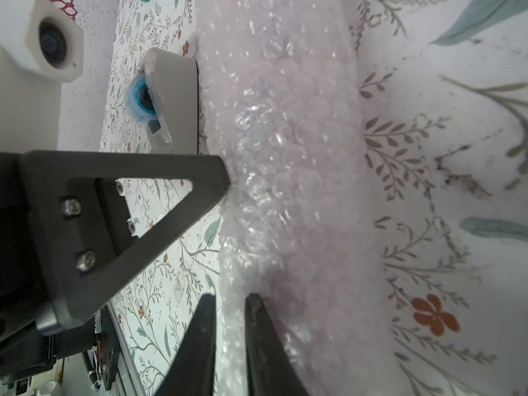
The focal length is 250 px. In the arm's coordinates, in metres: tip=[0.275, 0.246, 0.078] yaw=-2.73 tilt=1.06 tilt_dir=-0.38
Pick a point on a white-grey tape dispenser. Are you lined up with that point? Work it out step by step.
White-grey tape dispenser: pixel (171, 103)
Going straight down, the gripper lands at: (238, 308)
Error right in the picture ≈ -0.132 m
Error up in the picture ≈ 0.136 m
Picture right, in the arm's axes = (cos(yaw), sin(yaw)) = (cos(-2.73), sin(-2.73)) = (-0.916, -0.400)
Picture up, in the arm's axes = (-sin(yaw), cos(yaw)) = (0.400, -0.916)
Move = error right · picture right + error up · picture up = -0.132 · (-0.916, -0.400) + 0.136 · (0.400, -0.916) = (0.175, -0.072) m
New position = tip + move = (0.275, 0.246) + (0.175, -0.072) = (0.450, 0.174) m
Distance to move = √(0.175² + (-0.072)²) = 0.189 m
Lined up (within 0.02 m)? 0.189 ≥ 0.02, so no
